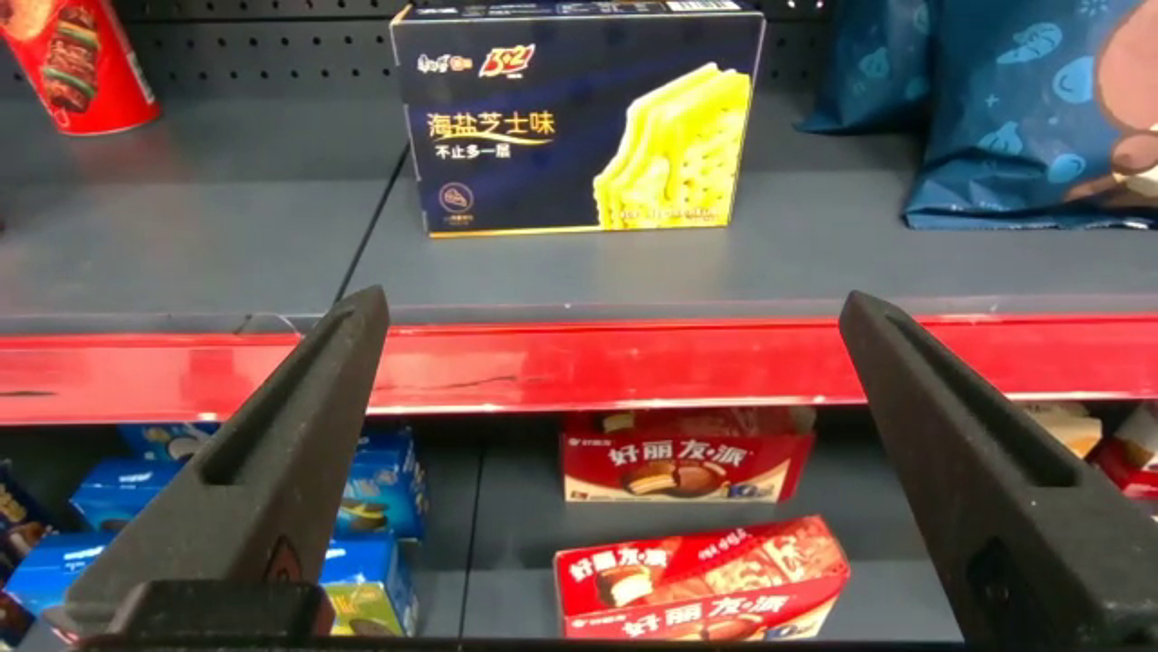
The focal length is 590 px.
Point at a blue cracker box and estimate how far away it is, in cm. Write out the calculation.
Position in the image: (576, 100)
Endpoints: (408, 122), (748, 111)
Apparent size = √((748 − 408)² + (122 − 111)²) = 340 px
True size ≈ 16.6 cm
Distance = focal length × true size / apparent size = 590 × 16.6 / 340 = 28.8 cm
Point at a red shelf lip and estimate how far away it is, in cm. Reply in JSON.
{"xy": [664, 363], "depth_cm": 27.9}
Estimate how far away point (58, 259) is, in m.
0.310
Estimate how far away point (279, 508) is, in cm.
7.6
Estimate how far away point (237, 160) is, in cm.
40.8
